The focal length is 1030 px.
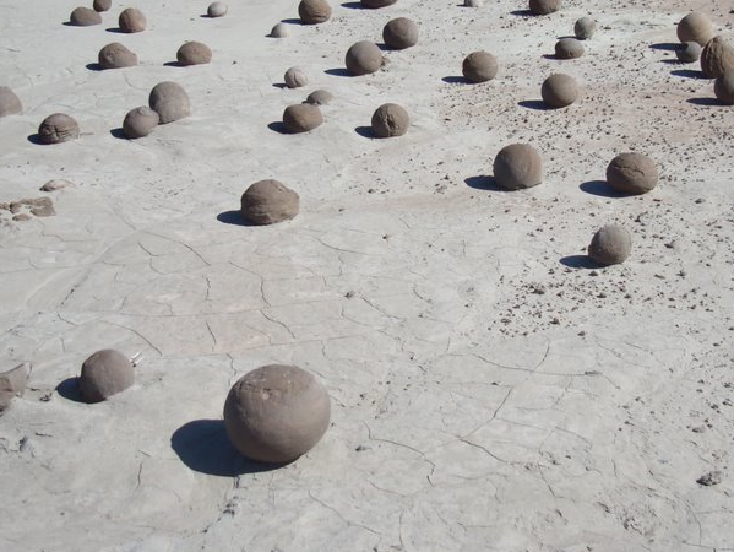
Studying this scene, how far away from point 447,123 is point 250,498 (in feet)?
15.1

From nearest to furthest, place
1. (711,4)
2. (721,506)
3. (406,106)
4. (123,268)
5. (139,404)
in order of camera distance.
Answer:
(721,506) → (139,404) → (123,268) → (406,106) → (711,4)

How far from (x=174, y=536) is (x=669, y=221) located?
3855 mm

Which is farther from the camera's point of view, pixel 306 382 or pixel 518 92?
pixel 518 92

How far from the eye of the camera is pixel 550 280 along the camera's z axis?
20.5ft

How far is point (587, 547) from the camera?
4.34m

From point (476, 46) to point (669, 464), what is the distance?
633 cm

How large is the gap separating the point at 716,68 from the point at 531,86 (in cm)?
164

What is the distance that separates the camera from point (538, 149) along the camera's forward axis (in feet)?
26.1

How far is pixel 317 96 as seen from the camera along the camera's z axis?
896 centimetres

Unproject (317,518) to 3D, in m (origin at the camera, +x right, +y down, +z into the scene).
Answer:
(-0.21, 1.07, 4.64)

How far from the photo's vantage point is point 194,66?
10062 mm

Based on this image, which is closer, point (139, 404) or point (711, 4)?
point (139, 404)

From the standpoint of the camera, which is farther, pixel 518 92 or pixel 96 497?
pixel 518 92

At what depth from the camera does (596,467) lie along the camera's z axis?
15.6 ft

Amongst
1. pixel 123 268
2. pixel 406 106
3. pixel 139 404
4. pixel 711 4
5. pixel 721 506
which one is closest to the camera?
pixel 721 506

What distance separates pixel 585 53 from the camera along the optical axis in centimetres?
973

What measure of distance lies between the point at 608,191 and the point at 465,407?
2641mm

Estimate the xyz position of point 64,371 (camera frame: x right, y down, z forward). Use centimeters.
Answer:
(-163, 51, 578)

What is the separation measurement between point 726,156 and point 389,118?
2663mm

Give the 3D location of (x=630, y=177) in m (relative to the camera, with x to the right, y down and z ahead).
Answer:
(1.82, -0.68, 7.00)

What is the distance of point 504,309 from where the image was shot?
5986 mm

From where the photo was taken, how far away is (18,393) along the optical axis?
5.48 meters
